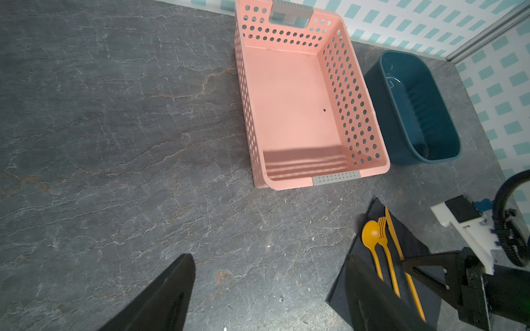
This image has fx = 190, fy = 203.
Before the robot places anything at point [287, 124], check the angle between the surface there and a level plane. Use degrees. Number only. 1
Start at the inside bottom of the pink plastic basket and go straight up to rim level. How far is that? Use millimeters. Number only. 80
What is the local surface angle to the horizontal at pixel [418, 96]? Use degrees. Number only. 85
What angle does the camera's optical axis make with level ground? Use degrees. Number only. 67
